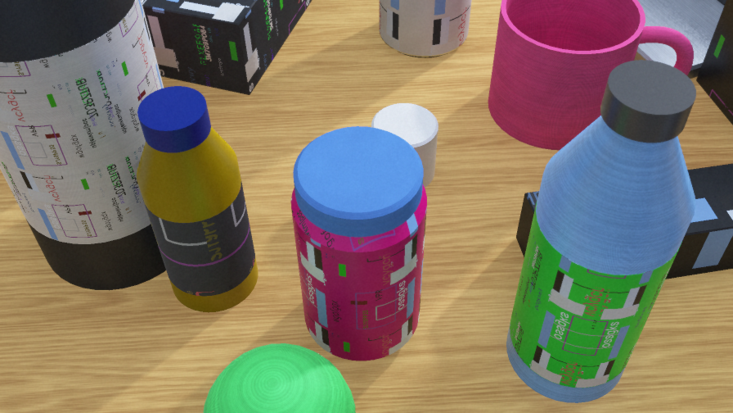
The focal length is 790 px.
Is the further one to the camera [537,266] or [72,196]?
[72,196]

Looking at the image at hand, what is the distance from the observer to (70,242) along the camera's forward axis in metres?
0.40

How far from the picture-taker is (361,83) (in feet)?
1.80

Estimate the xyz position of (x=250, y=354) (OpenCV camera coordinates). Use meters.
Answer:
(-0.049, 0.063, 0.335)

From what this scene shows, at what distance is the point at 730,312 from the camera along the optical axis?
417 millimetres

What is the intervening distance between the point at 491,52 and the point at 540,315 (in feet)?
0.90

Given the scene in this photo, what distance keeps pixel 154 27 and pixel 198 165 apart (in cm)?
20.8

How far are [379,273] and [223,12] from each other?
0.24m

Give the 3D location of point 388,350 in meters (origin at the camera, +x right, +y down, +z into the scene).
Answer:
(0.011, 0.072, 0.392)

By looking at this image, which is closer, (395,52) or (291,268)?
(291,268)

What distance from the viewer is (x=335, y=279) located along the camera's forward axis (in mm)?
346

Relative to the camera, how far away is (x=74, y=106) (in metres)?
0.34

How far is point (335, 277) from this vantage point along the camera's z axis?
345mm

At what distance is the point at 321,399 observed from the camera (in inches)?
12.59

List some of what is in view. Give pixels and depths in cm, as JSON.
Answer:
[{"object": "mug", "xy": [564, 81], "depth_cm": 46.1}, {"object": "bottle", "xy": [604, 237], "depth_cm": 29.5}, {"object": "jar", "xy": [360, 240], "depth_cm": 32.9}]

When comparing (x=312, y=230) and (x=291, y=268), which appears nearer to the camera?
(x=312, y=230)

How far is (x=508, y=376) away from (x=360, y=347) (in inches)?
3.01

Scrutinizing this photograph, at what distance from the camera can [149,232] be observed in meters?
0.41
